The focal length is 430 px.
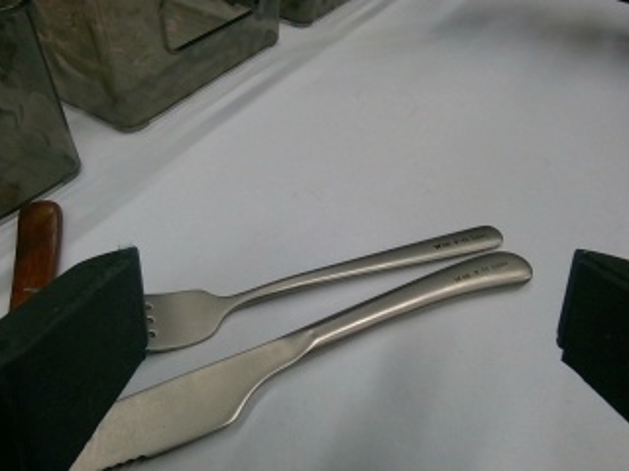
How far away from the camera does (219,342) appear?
0.154 metres

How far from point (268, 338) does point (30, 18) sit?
0.478 ft

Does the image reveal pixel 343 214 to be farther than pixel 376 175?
No

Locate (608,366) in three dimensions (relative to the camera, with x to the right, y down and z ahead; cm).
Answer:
(5.0, 2.2, 7.2)

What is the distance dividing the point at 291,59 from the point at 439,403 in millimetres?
245

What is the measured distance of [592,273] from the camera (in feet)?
0.242

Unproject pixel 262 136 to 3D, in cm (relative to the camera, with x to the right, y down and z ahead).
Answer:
(-2.9, -5.5, 23.8)

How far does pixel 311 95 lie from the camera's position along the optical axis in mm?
272

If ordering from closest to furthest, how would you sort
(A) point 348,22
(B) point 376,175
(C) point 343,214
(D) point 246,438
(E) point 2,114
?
(D) point 246,438
(E) point 2,114
(C) point 343,214
(B) point 376,175
(A) point 348,22

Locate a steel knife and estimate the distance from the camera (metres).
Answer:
(311, 344), 0.154 metres

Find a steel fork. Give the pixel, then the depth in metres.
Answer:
(321, 281), 0.174 metres

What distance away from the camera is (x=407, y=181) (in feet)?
0.740

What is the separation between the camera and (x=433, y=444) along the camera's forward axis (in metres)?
0.138

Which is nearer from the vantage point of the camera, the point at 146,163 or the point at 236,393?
the point at 236,393

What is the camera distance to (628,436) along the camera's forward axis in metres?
0.146

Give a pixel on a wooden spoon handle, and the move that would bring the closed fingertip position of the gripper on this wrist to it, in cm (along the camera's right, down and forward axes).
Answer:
(34,244), offset (-12.0, -0.4, 5.3)

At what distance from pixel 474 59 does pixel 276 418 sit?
306mm

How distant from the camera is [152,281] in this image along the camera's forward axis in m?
0.169

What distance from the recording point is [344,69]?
11.75 inches
